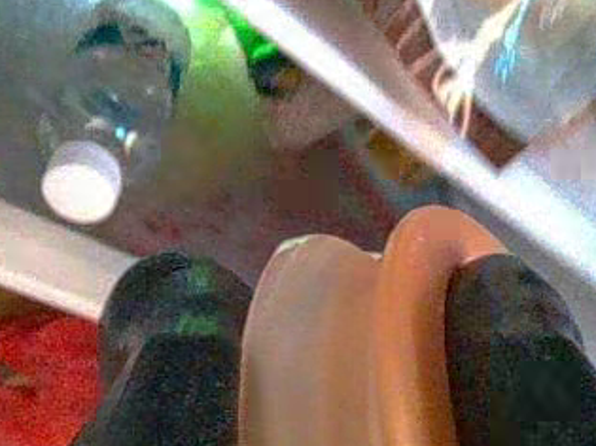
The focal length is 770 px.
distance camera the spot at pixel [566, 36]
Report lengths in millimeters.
194 mm
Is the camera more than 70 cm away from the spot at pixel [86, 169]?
No
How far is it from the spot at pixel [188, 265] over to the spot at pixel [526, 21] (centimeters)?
13 cm
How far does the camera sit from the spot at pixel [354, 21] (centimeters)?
21 cm
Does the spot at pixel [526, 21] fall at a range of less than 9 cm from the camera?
No
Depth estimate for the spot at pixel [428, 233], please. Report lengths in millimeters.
99 mm
